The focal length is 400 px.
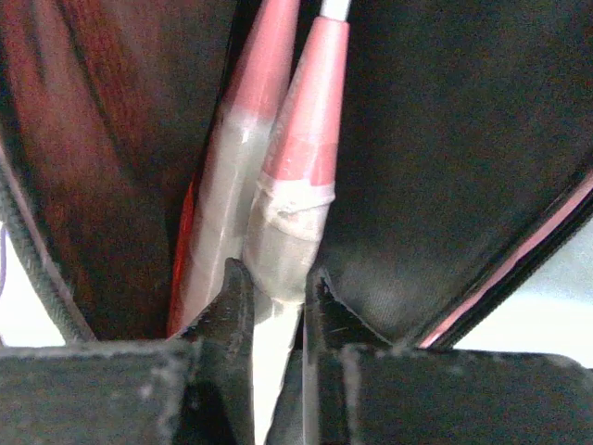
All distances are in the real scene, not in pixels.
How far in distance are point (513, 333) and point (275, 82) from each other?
0.108 m

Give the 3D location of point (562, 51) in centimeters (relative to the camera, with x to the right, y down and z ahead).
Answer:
(7.1, -4.5, 10.7)

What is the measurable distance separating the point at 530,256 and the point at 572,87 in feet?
0.157

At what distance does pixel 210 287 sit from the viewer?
0.139m

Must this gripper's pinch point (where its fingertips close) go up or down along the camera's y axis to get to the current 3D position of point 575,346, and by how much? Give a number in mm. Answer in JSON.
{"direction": "down", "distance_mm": 18}

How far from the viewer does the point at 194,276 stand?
14.2 centimetres

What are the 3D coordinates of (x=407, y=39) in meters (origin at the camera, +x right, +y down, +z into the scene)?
(0.035, -0.058, 0.128)

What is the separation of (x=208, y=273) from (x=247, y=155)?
4.4 centimetres

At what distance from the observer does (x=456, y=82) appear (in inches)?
4.83

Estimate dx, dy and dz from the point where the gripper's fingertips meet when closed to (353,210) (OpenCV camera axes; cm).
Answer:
(2.7, -2.2, 0.1)

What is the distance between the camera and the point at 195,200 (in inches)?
5.53

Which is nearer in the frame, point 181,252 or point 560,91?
point 560,91

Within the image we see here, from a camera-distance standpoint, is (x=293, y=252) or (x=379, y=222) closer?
(x=293, y=252)

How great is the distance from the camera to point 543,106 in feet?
0.366

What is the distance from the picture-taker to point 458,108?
0.124 m

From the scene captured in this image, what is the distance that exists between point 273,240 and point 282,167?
0.023m

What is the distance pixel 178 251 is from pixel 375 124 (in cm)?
8.4

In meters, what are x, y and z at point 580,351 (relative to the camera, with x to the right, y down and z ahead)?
(0.082, 0.038, 0.117)

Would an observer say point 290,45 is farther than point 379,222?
No

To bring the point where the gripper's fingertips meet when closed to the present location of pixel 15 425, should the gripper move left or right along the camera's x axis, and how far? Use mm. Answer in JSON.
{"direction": "left", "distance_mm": 16}

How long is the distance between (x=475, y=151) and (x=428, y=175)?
0.052 ft

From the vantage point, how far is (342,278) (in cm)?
15.8

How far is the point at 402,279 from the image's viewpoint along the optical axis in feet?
0.472

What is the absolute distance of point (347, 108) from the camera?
0.466ft

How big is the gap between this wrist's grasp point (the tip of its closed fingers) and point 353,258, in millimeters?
28
